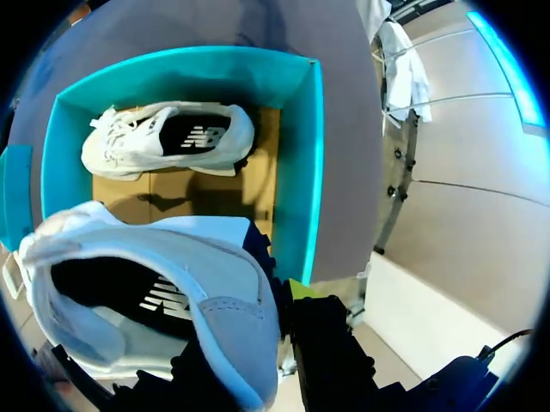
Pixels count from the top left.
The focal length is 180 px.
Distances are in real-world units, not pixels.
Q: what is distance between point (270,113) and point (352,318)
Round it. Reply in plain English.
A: That's roughly 181cm.
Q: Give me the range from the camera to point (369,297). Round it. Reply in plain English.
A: The camera is 127cm from point (369,297).
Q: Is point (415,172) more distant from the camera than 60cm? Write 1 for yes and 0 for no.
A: 1
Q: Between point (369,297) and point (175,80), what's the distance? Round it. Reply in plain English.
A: Approximately 172cm.
